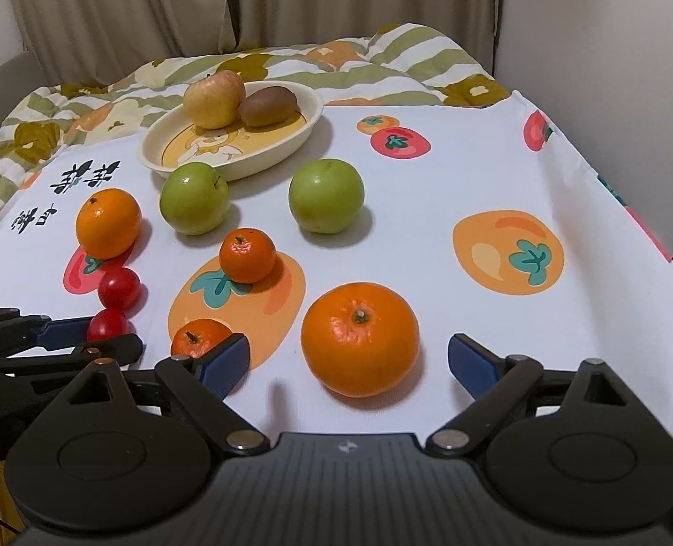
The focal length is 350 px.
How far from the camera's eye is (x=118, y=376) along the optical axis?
0.244 feet

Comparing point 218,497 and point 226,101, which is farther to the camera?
point 226,101

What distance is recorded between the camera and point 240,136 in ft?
1.128

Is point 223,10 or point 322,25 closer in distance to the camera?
point 223,10

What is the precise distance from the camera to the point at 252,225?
0.263m

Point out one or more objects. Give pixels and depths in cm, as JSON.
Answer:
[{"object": "large orange", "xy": [361, 338], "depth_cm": 12.0}, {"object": "flowered quilt", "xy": [294, 66], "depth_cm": 81.4}, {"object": "printed white cloth", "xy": [435, 191], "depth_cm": 27.5}]

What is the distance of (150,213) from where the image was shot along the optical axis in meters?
0.285

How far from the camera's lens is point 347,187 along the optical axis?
0.221m

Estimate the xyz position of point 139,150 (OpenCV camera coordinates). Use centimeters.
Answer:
(-20.0, -12.1, 29.6)

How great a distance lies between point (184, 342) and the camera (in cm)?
16.8

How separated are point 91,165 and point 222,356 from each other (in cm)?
42.3

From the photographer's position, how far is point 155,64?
3.556ft

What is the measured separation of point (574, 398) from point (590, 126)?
949mm

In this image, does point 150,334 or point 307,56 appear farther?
point 307,56

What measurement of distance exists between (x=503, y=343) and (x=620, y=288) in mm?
82

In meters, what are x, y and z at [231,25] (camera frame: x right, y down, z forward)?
(-0.391, -0.891, 0.996)

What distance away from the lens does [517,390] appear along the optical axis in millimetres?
72

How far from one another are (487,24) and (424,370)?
1.425 m
